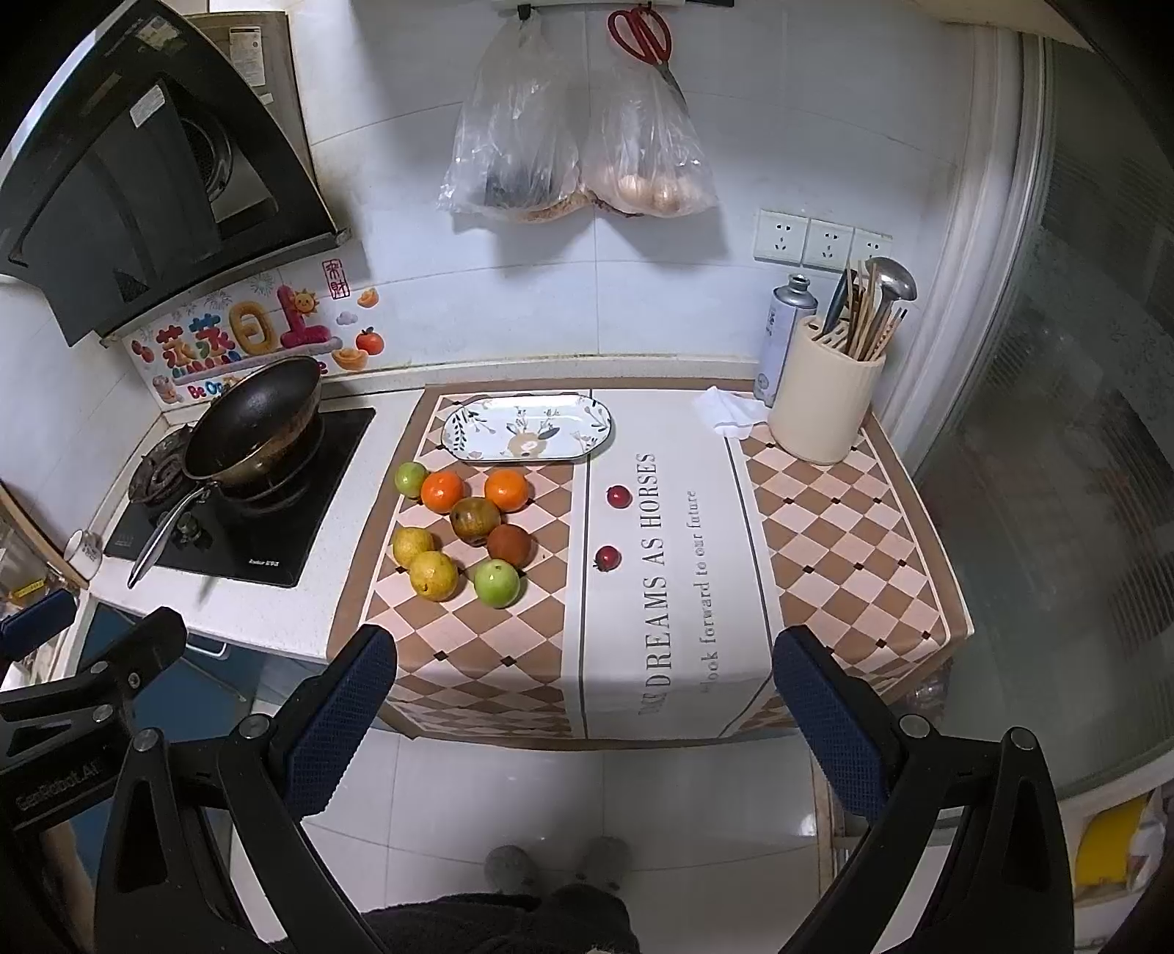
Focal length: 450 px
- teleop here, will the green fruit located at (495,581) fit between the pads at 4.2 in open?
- Yep.
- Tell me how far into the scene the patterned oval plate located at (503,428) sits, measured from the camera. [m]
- 0.737 m.
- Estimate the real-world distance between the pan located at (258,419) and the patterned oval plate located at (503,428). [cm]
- 49.8 cm.
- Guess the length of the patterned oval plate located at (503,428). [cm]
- 27.7 cm.
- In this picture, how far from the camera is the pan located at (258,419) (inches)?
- 27.5 in.
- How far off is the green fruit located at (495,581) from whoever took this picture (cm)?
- 50.6 cm.
